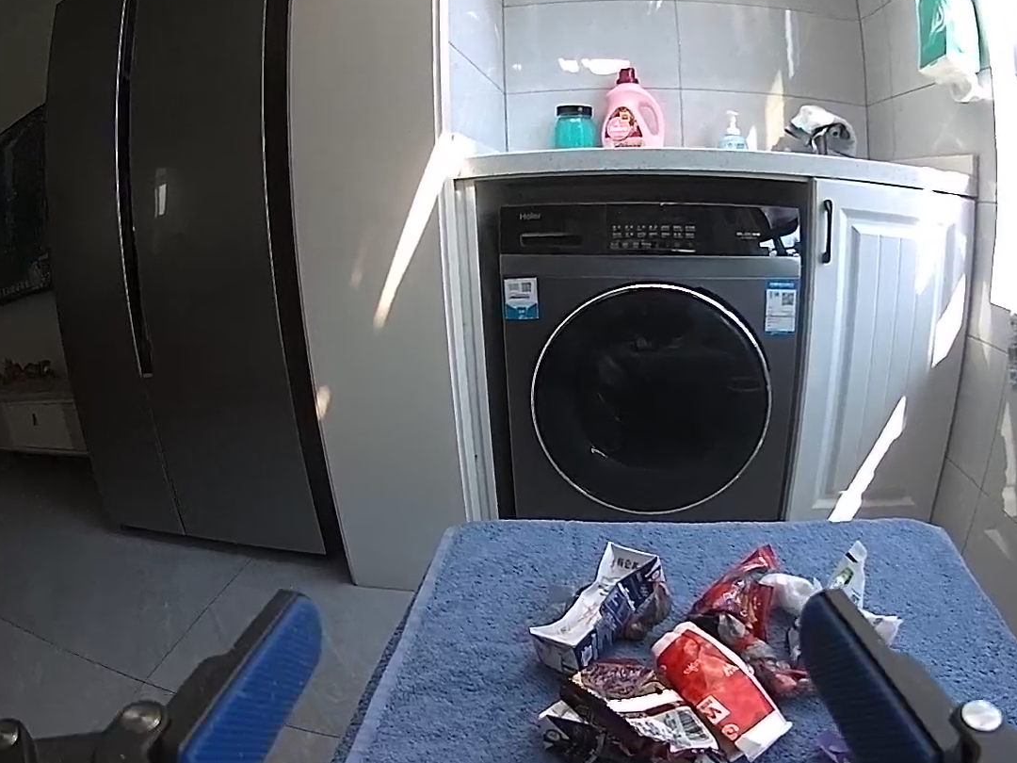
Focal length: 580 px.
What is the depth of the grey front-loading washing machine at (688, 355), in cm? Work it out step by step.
Real size ≈ 60.7 cm
Edges: (503, 362), (800, 352)
Size in pixels = √((800 − 503)² + (362 − 352)²) = 297 px
Depth = focal length × real size ÷ size in pixels = 580 × 60.7 ÷ 297 = 118.5 cm
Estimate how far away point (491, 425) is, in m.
1.250
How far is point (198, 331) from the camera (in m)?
1.182
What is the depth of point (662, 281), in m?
1.061
